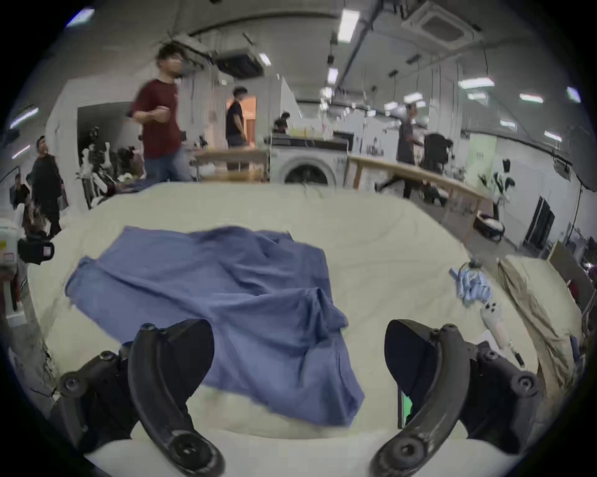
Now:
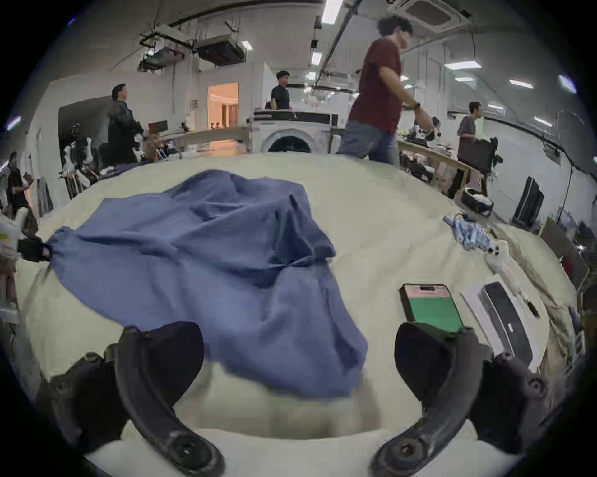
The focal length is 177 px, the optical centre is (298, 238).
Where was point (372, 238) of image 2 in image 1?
[381, 303]
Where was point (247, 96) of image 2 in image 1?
[264, 111]
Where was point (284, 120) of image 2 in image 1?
[302, 146]
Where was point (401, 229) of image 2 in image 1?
[408, 290]
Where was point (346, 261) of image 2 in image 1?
[357, 330]
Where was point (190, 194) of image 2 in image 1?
[217, 246]
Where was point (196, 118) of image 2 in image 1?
[214, 131]
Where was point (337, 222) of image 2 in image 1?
[352, 286]
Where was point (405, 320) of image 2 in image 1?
hidden
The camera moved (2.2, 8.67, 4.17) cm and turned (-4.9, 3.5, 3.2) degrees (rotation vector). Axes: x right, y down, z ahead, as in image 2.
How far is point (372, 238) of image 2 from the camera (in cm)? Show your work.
Match in image 1: (381, 303)
Lens distortion: too large to triangulate
Estimated depth ≈ 26.6 cm
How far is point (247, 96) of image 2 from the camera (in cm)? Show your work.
Match in image 1: (264, 111)
Lens distortion: too large to triangulate
Estimated depth ≈ 439.6 cm
